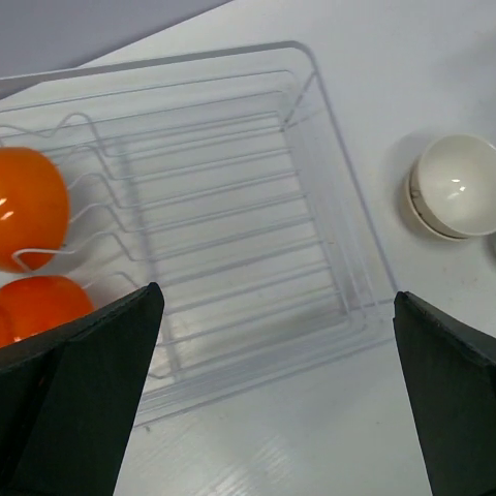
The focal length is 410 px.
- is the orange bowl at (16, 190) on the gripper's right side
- no
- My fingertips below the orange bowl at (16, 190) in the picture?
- Yes.
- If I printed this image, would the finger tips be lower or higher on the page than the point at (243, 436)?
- In the image, the finger tips appear higher than the point at (243, 436).
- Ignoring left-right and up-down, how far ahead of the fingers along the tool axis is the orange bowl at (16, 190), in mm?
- 165 millimeters ahead.
